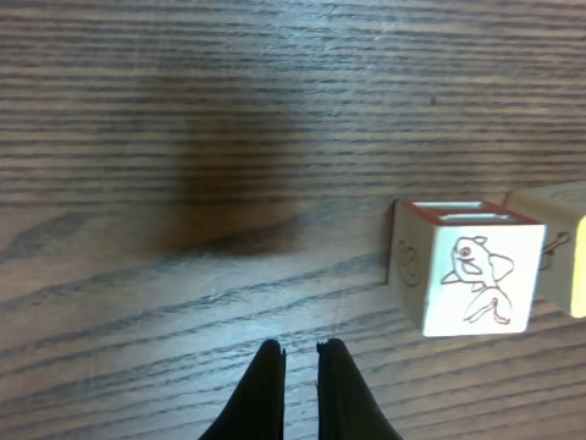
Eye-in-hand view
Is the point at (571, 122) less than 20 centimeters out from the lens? Yes.
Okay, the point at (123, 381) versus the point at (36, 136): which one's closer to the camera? The point at (36, 136).
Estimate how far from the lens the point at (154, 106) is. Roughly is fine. Around 11 centimeters.
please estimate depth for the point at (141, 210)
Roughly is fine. Around 12 centimeters.
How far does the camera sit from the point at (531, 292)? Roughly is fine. Around 10 centimeters.
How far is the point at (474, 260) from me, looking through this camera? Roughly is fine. Around 10 centimeters.
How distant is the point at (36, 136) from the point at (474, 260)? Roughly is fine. Around 12 centimeters.
